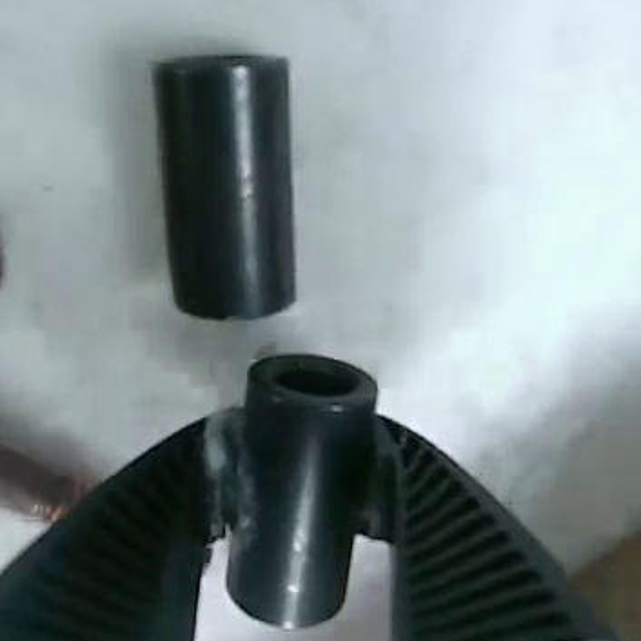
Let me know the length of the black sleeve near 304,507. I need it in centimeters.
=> 4.0 centimetres.
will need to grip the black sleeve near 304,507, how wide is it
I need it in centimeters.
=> 2.2 centimetres.
